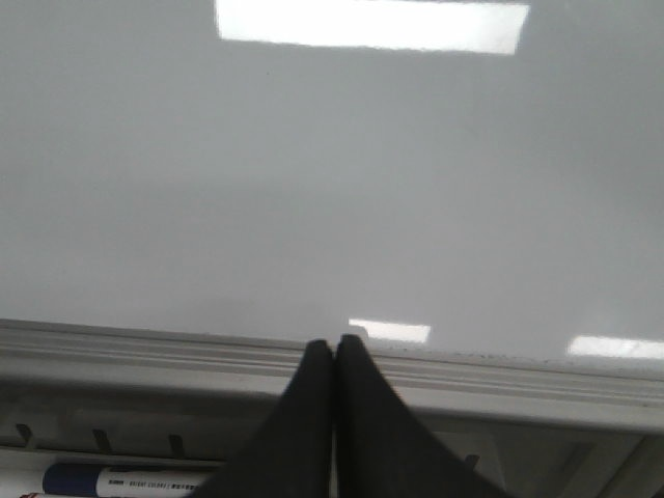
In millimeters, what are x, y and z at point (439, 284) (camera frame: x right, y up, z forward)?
(40, -18, 194)

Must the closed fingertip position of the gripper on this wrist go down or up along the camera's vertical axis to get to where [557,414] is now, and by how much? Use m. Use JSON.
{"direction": "down", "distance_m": 0.025}

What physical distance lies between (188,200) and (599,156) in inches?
6.44

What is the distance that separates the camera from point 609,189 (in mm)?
205

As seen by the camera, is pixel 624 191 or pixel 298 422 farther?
pixel 624 191

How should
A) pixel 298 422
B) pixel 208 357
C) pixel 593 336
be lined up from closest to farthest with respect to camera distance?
1. pixel 298 422
2. pixel 208 357
3. pixel 593 336

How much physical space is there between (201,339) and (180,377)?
1.3 centimetres

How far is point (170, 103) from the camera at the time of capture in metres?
0.194

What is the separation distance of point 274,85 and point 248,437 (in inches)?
5.24

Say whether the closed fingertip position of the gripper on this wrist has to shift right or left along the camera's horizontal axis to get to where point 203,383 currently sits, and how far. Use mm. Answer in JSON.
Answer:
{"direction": "left", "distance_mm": 43}

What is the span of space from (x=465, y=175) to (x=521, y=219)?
0.028 m

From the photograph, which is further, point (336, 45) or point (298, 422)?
point (336, 45)

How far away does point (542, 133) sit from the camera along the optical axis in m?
0.205

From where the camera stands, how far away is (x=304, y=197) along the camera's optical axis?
0.198m

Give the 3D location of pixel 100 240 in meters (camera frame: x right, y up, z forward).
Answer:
(-0.087, -0.001, 0.188)

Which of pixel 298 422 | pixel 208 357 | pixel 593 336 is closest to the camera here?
pixel 298 422

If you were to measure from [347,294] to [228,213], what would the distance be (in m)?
0.055

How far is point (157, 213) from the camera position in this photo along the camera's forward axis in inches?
7.55

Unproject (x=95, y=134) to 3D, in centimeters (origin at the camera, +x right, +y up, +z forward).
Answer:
(-8.9, 3.9, 19.1)

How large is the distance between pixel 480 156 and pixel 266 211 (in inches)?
3.47

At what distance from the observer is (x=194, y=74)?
19.4cm

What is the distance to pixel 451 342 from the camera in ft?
0.612

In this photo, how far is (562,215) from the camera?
7.99 inches

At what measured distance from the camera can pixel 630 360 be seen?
191mm

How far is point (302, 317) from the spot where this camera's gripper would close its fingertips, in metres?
0.071

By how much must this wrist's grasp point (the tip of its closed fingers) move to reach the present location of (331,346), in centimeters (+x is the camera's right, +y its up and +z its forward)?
(-0.2, -0.5, 5.7)
